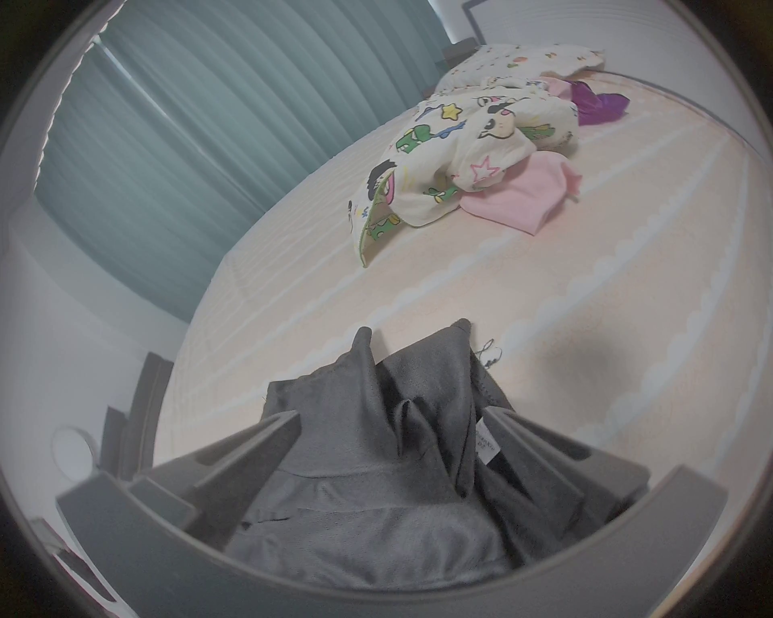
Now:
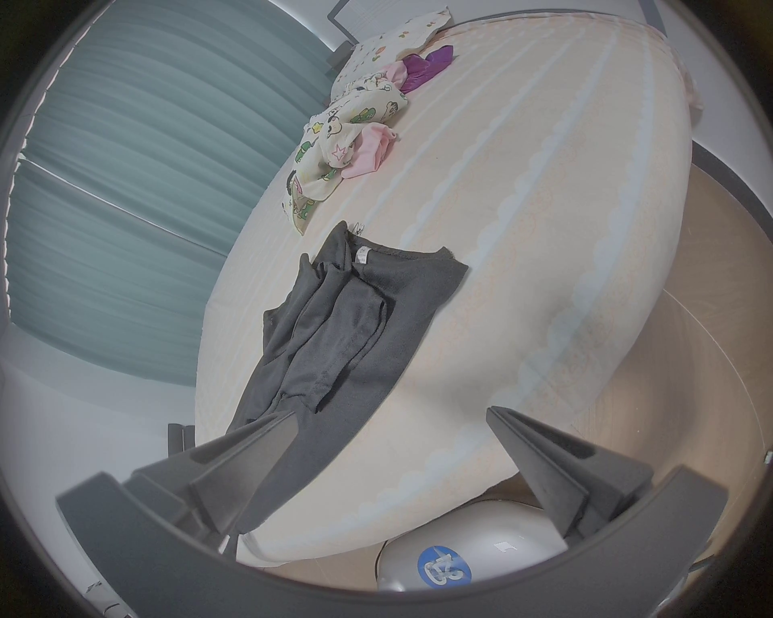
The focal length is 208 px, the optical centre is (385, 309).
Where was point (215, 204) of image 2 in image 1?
[271, 154]
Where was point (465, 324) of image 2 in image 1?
out of view
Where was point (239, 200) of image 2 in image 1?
[298, 159]
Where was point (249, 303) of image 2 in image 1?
[261, 310]
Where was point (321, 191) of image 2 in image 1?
[421, 215]
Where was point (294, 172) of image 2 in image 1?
[389, 164]
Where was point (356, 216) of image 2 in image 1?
[487, 319]
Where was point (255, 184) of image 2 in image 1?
[321, 149]
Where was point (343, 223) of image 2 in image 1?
[466, 329]
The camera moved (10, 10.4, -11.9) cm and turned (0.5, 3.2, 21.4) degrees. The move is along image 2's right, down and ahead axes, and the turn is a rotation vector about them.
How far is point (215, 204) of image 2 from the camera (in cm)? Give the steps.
In image 1: (271, 154)
Lens distortion: too large to triangulate
Depth ≈ 112.7 cm
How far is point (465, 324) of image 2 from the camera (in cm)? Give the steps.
In image 1: out of view, so can't triangulate
Depth ≈ 13.6 cm
